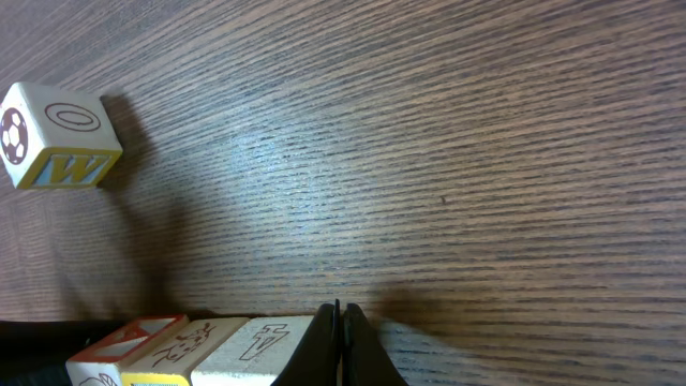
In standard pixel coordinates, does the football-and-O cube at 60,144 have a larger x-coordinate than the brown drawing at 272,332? no
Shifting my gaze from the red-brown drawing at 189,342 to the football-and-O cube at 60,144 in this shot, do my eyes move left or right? left
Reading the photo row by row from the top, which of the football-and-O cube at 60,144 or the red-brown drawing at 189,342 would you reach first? the football-and-O cube
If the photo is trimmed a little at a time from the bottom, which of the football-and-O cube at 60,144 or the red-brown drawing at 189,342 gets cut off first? the red-brown drawing
